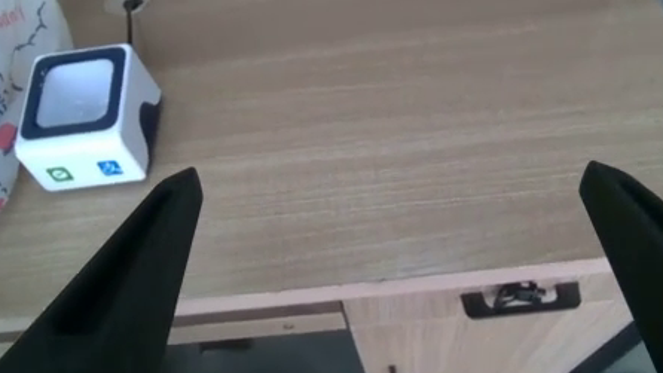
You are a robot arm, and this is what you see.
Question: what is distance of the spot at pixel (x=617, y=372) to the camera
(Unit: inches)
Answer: 38.5 inches

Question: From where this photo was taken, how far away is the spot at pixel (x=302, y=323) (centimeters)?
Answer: 48.7 centimeters

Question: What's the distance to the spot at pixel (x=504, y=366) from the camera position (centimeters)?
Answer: 70.2 centimeters

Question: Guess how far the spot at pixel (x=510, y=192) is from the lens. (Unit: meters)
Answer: 0.397 meters

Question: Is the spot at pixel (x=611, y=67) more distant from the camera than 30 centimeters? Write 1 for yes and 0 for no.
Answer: 1

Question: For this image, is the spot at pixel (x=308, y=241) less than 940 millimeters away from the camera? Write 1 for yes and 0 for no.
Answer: 1

